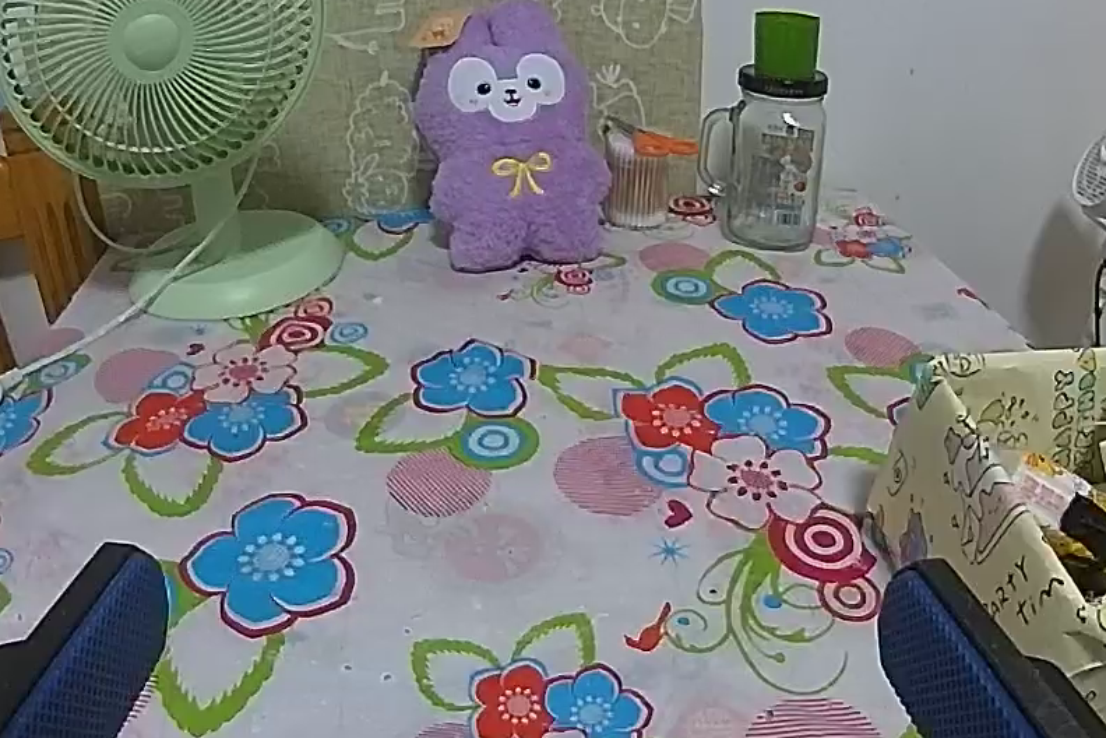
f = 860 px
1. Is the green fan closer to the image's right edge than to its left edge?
no
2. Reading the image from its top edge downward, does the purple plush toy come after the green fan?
yes
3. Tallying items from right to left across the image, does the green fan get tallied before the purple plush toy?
no
